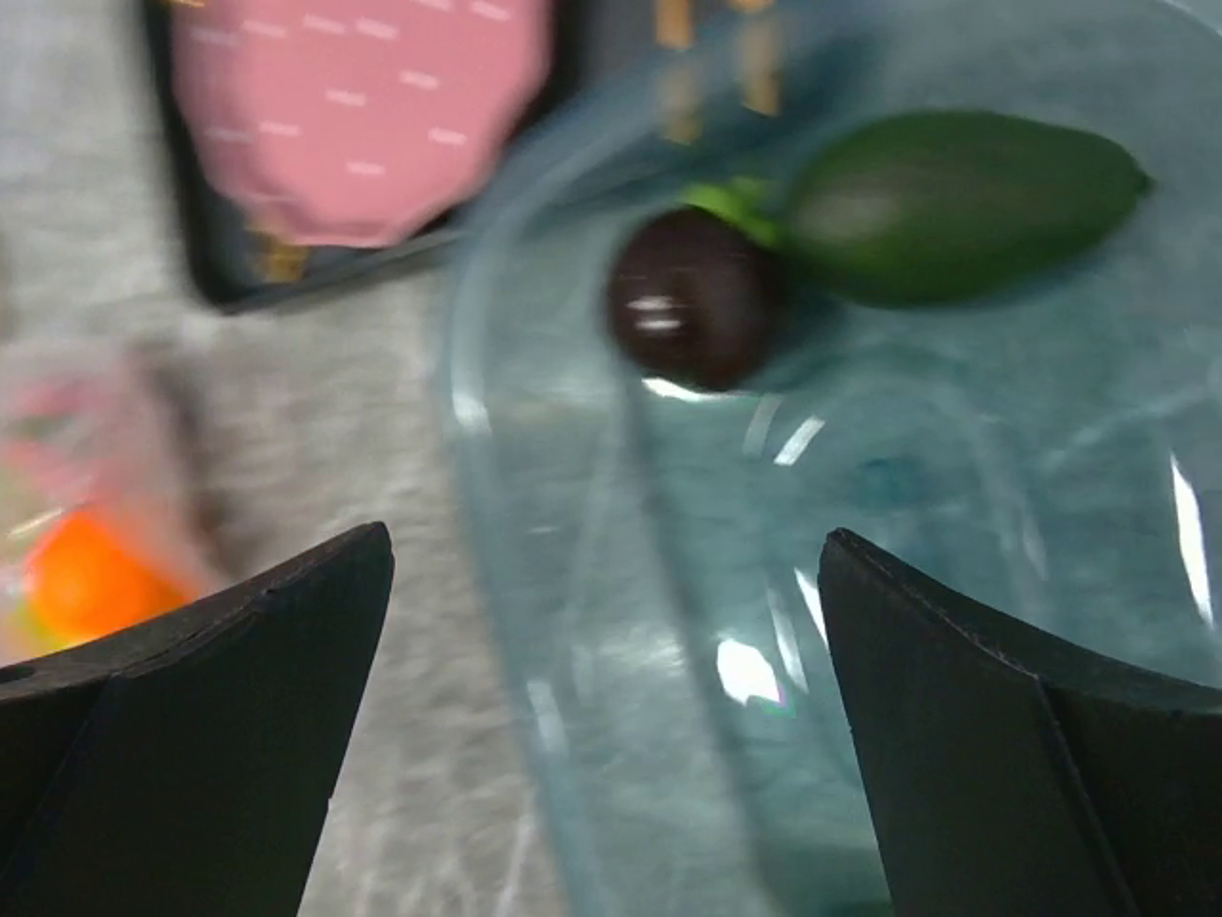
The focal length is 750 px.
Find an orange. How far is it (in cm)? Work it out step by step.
Pixel: (90, 591)
Edge pixels: (56, 640), (129, 554)
Span in pixels = sqrt((129 - 56)**2 + (640 - 554)**2) = 113 px
Actual span ~ 5.4 cm
Distance from the camera = focal length * actual span / span in pixels = 750 * 5.4 / 113 = 35.8 cm
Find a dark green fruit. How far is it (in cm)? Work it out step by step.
Pixel: (930, 205)
Edge pixels: (786, 212), (1141, 197)
Span in pixels = sqrt((1141 - 786)**2 + (212 - 197)**2) = 355 px
Actual span ~ 9.7 cm
Distance from the camera = focal length * actual span / span in pixels = 750 * 9.7 / 355 = 20.5 cm
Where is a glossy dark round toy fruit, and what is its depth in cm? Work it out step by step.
Pixel: (694, 287)
Edge pixels: (612, 270), (778, 325)
Span in pixels = sqrt((778 - 612)**2 + (325 - 270)**2) = 175 px
Actual span ~ 5.9 cm
Distance from the camera = focal length * actual span / span in pixels = 750 * 5.9 / 175 = 25.3 cm
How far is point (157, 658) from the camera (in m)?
0.08
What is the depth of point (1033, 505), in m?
0.25
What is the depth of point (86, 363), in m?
0.45
